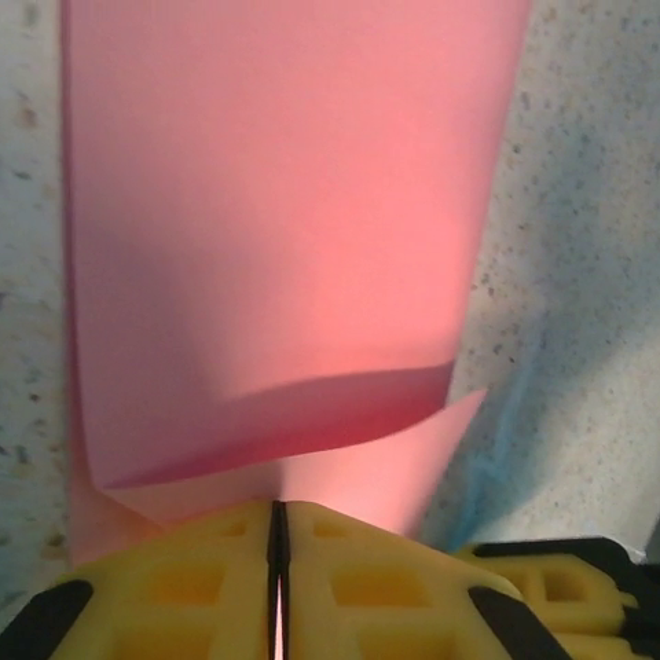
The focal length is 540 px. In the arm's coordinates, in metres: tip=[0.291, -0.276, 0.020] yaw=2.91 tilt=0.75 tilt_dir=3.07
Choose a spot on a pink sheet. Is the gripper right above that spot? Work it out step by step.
Pink sheet: at (282, 158)
Spot straight below the gripper: (238, 494)
Gap right in the image ≈ 0.009 m
Gap up in the image ≈ 0.061 m
Image right, in the arm's axes = (cos(yaw), sin(yaw)) = (cos(2.91), sin(2.91)) = (-0.973, 0.230)
Image up, in the arm's axes = (-sin(yaw), cos(yaw)) = (-0.230, -0.973)
Move = gap right × image right + gap up × image up = 0.009 × (-0.973, 0.230) + 0.061 × (-0.230, -0.973) = (-0.023, -0.057) m
Target = tip + move = (0.291, -0.276) + (-0.023, -0.057) = (0.268, -0.333) m
Distance to move = √((-0.023)² + (-0.057)²) = 0.061 m
Lined up (within 0.02 m)? 0.061 ≥ 0.02, so no
